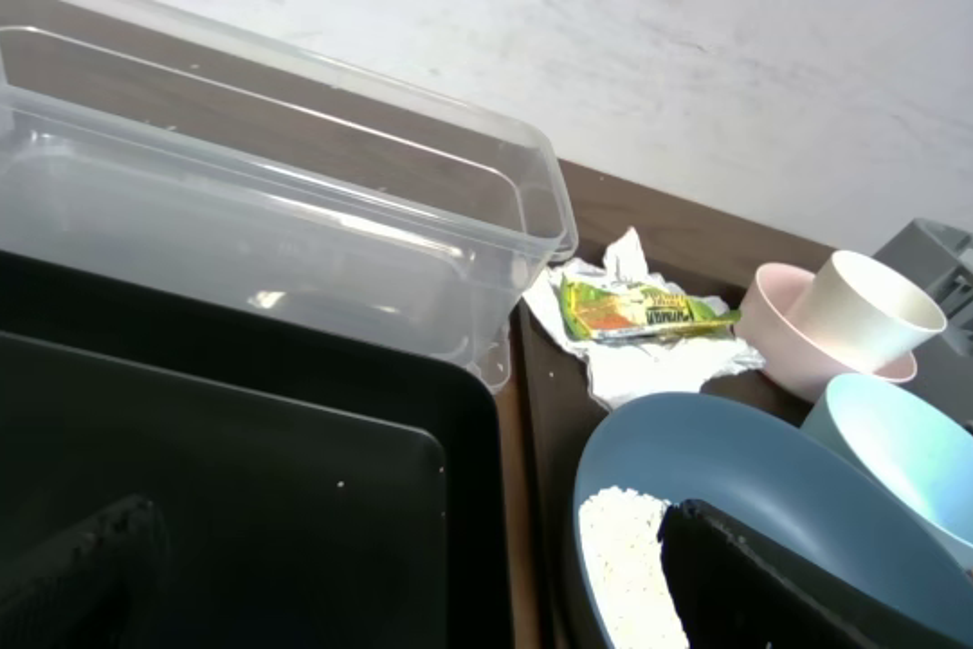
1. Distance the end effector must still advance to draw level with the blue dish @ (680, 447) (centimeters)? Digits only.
17.2
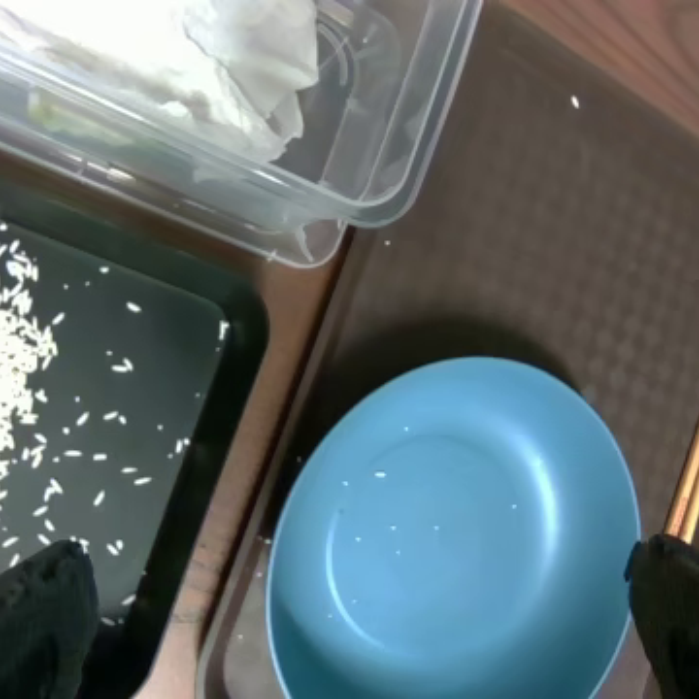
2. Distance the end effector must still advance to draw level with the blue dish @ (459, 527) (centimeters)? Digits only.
19.2
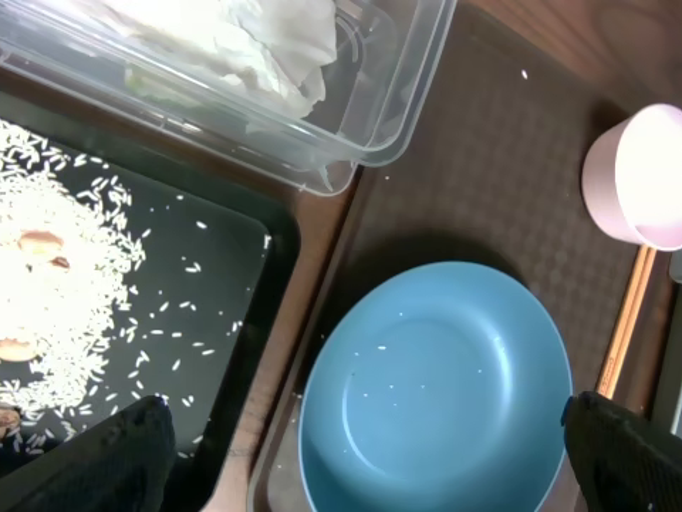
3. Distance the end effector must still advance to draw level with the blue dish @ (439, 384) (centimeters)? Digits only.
19.2
